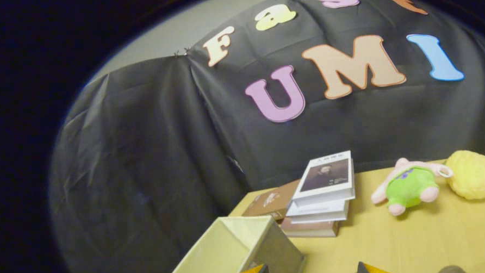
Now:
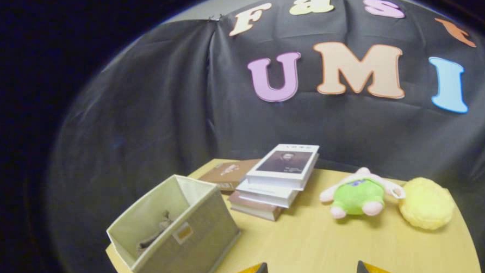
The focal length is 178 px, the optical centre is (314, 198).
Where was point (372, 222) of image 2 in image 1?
[431, 208]
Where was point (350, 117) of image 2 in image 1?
[366, 114]
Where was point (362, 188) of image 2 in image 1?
[413, 177]
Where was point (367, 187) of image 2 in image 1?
[417, 176]
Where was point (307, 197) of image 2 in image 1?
[359, 203]
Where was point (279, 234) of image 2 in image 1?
[344, 247]
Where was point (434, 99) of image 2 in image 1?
[432, 74]
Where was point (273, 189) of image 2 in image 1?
[325, 205]
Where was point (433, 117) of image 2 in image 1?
[439, 91]
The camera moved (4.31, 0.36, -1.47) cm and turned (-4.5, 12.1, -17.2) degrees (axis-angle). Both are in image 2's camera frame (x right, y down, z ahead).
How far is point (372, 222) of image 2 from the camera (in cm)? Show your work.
Same point in image 1: (431, 208)
Lens distortion: too large to triangulate
Depth by eye ≈ 45.7 cm
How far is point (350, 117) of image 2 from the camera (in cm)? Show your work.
Same point in image 1: (366, 114)
Lens distortion: too large to triangulate
Depth by eye ≈ 70.8 cm
